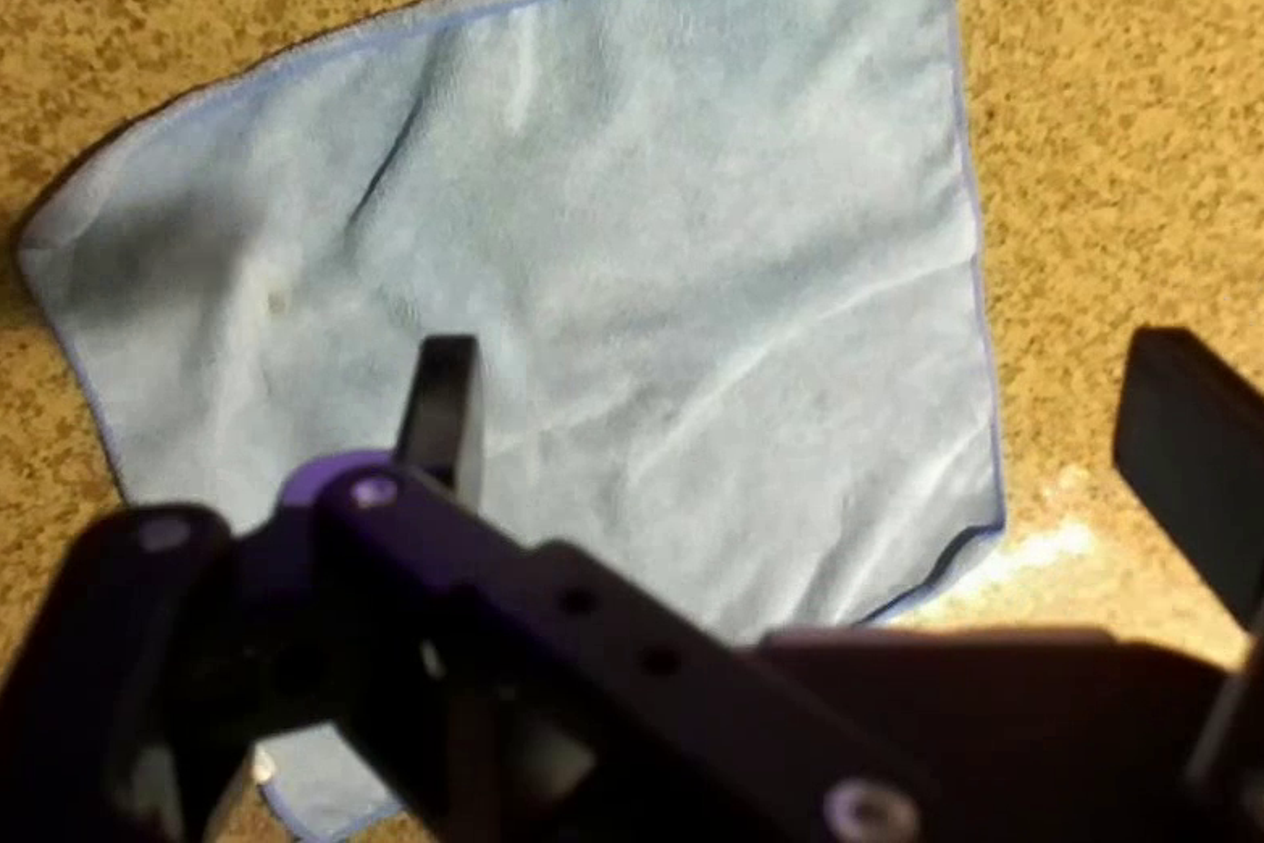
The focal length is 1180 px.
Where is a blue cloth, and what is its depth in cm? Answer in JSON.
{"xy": [643, 231], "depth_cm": 50.8}
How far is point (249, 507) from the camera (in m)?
0.50
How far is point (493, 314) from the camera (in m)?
0.50
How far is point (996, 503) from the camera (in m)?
0.60
